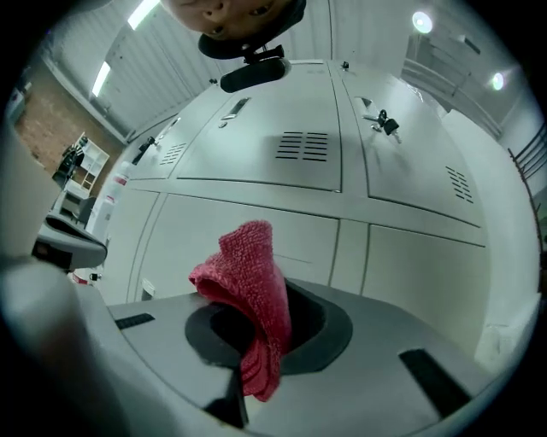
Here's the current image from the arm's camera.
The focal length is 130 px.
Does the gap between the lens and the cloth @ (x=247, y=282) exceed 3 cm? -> Yep
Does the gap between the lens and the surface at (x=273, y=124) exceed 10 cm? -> Yep
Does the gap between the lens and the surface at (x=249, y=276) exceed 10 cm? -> Nope
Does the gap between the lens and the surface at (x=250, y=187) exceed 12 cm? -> Yep
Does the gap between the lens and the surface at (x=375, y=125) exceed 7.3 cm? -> Yep
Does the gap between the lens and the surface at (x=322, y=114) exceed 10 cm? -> Yep
